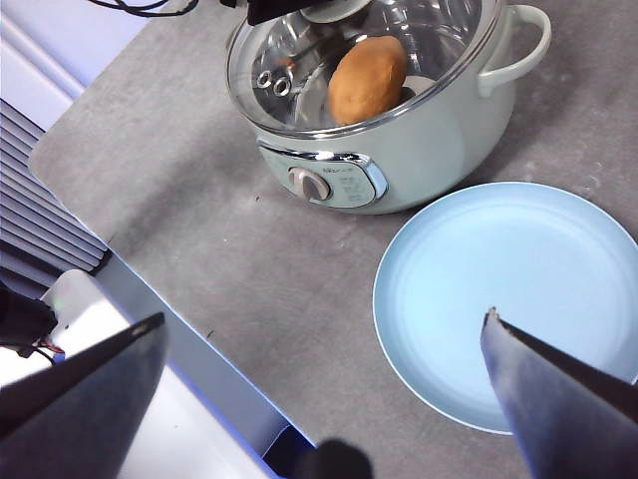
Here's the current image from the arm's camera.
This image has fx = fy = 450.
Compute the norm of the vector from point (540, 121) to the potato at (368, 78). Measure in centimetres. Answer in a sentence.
A straight line from point (540, 121) to the potato at (368, 78) would be 17.4 cm long.
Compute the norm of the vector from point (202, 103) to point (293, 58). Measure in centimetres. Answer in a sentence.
A straight line from point (202, 103) to point (293, 58) would be 22.8 cm long.
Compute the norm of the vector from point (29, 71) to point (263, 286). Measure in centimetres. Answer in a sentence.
A straight line from point (29, 71) to point (263, 286) would be 117.7 cm long.
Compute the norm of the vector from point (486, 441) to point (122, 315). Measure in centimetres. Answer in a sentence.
A straight line from point (486, 441) to point (122, 315) would be 39.9 cm long.
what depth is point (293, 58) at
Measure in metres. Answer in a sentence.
Looking through the camera, point (293, 58) is about 0.464 m away.
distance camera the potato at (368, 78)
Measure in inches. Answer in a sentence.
From the lens, the potato at (368, 78) is about 15.6 in away.
